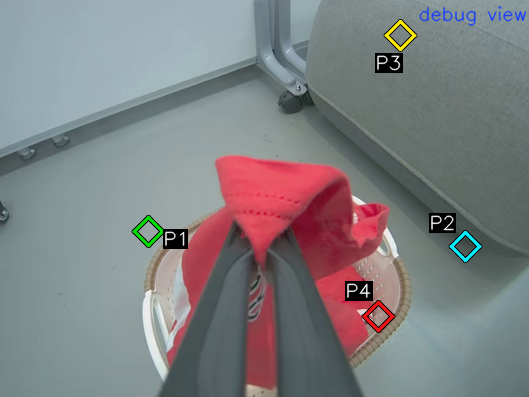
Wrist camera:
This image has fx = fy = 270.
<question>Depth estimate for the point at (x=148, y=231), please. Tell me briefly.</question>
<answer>About 544 millimetres.</answer>
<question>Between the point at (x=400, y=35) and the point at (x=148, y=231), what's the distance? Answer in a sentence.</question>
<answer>The distance is about 558 millimetres.</answer>
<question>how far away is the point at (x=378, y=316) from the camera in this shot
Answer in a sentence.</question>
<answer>I'd estimate 363 millimetres.</answer>
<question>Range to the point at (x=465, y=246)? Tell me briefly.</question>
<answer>Roughly 516 millimetres from the viewpoint.</answer>
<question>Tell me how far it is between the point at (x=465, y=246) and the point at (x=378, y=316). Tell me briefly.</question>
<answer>284 millimetres</answer>
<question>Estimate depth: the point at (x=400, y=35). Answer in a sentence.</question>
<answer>I'd say 391 millimetres.</answer>
